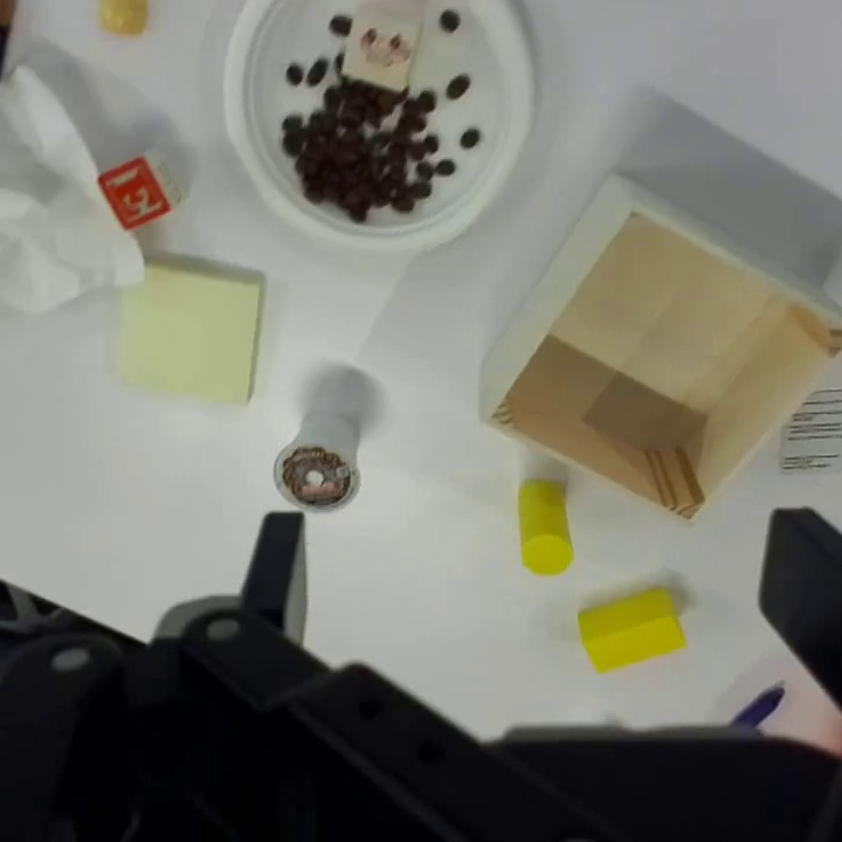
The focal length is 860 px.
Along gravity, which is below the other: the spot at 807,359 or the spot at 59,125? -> The one that's lower is the spot at 59,125.
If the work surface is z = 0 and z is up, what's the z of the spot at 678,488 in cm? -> Relative to the work surface, the height of the spot at 678,488 is 4.9 centimetres.
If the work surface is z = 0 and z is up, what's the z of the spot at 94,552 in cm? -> The spot at 94,552 is 0.0 centimetres above the work surface.
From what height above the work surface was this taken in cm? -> The lens's height over the work surface is 46.4 centimetres.
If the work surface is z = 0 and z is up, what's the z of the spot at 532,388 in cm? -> The spot at 532,388 is 1.8 centimetres above the work surface.
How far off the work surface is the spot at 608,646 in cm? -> The spot at 608,646 is 3.2 centimetres above the work surface.
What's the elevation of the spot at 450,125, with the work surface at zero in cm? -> The spot at 450,125 is 0.0 centimetres above the work surface.
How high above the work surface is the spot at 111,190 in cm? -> Measured up from the work surface, the spot at 111,190 is at 3.1 centimetres.
